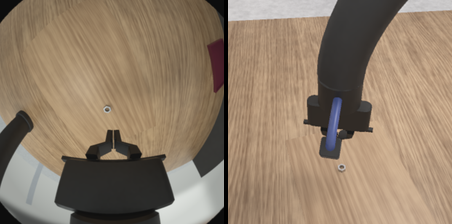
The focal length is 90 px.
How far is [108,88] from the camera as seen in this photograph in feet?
0.61

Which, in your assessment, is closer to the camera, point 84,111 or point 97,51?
point 97,51

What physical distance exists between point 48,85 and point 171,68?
29.7 centimetres

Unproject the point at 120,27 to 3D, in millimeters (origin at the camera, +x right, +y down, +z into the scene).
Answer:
(15, -163, 120)

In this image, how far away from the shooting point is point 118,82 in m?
0.18

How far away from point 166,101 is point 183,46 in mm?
156

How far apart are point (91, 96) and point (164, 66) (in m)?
0.18

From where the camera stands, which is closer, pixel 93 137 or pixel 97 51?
pixel 97 51

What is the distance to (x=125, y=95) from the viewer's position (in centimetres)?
19.6

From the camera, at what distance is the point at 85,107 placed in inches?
8.24

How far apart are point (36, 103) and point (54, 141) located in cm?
16.4

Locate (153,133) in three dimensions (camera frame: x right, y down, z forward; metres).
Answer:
(0.134, 0.071, 0.265)

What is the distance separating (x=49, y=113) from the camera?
21.6 cm

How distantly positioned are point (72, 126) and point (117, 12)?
0.30 metres

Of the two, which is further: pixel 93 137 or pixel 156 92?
pixel 93 137

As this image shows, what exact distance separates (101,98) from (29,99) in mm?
230

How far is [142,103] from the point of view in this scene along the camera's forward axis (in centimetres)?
20.8

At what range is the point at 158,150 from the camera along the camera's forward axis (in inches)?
12.70

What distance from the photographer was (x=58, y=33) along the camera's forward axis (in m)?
0.12

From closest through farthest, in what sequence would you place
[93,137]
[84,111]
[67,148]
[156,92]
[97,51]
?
[97,51], [156,92], [84,111], [93,137], [67,148]

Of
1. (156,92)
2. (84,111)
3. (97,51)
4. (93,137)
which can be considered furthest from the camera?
(93,137)

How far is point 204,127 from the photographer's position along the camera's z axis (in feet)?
0.91

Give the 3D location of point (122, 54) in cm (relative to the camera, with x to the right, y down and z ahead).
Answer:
(2.0, -11.3, 15.1)
